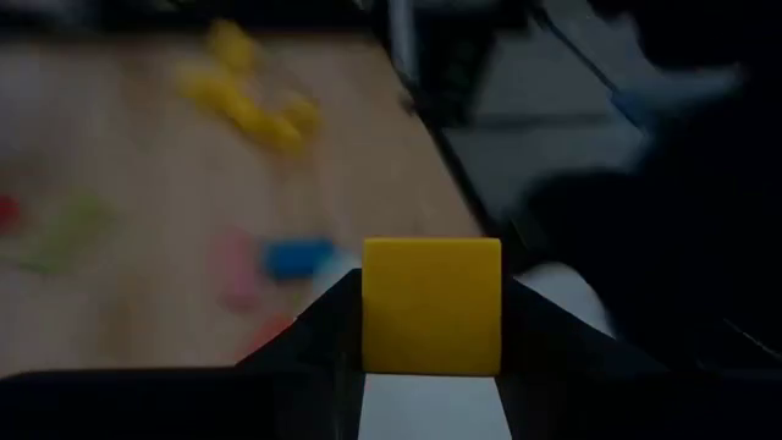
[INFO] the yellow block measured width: 1.2 in
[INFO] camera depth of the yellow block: 3.4 in
